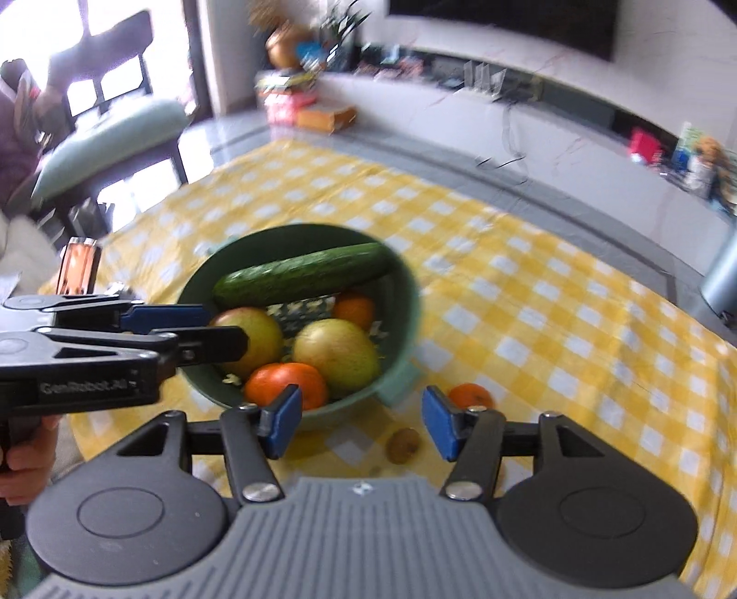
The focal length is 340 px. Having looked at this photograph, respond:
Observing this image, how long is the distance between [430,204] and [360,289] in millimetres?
253

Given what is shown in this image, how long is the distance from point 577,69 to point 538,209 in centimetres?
80.4

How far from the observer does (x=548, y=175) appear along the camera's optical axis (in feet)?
4.48

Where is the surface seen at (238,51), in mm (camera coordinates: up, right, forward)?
(1957, -937, 1952)

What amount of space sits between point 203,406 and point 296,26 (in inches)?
95.62

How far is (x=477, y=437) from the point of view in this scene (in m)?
0.08

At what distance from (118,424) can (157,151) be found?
751 mm

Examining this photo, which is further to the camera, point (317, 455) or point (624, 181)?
point (624, 181)

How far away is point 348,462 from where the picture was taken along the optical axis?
0.832 feet

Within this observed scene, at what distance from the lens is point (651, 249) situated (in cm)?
112.8

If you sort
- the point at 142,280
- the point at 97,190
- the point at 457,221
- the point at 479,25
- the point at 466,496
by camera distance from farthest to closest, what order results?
1. the point at 479,25
2. the point at 97,190
3. the point at 457,221
4. the point at 142,280
5. the point at 466,496

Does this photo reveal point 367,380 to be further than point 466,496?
Yes

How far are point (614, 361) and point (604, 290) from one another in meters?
0.12

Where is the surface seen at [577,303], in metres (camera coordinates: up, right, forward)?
(0.009, 0.262, 0.363)

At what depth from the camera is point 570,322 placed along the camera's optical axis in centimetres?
34.4

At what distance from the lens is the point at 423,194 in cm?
51.4

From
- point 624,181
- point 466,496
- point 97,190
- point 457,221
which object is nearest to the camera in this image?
point 466,496

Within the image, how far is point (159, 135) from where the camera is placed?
68.1 centimetres

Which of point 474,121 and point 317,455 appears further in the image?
point 474,121

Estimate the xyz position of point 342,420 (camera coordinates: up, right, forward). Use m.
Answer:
(-0.082, -0.015, 0.250)

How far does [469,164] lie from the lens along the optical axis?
59.15 inches

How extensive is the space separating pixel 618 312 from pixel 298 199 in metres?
0.48

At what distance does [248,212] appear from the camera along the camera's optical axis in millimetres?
489
